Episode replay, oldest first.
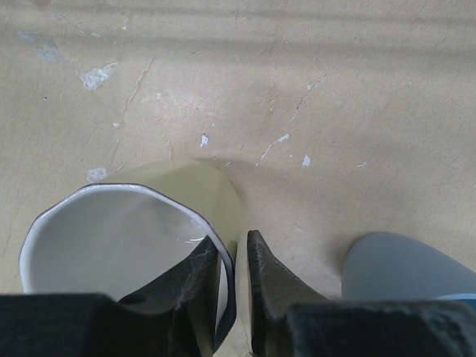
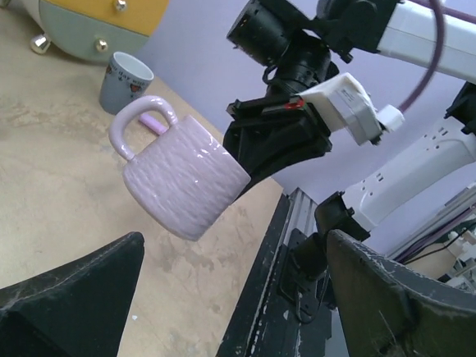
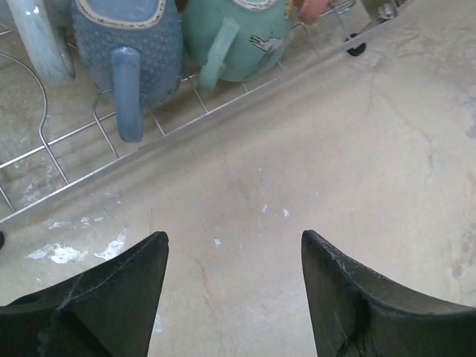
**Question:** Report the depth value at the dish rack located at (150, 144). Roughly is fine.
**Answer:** 28 cm.

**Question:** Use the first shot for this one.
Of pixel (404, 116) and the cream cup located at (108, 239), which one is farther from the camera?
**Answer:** Pixel (404, 116).

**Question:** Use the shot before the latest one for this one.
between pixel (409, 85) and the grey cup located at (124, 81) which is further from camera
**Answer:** Pixel (409, 85).

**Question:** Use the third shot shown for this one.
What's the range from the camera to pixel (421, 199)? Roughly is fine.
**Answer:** 34 cm.

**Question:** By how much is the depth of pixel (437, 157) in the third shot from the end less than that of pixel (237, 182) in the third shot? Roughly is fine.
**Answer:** 10 cm.

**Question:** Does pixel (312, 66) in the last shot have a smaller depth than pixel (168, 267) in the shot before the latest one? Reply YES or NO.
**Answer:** YES.

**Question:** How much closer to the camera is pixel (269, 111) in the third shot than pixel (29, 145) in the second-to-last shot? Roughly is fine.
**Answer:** 8 cm.

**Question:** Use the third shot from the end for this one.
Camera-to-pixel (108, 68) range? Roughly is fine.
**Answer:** 22 cm.

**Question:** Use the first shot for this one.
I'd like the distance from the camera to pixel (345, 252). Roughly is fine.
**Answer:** 22 cm.

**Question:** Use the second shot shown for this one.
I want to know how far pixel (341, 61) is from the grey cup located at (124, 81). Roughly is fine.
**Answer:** 46 cm.

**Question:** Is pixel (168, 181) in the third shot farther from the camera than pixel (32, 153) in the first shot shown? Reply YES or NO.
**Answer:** YES.

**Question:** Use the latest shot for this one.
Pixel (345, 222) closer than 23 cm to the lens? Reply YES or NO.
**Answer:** NO.

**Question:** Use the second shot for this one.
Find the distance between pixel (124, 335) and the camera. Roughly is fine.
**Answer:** 31 cm.

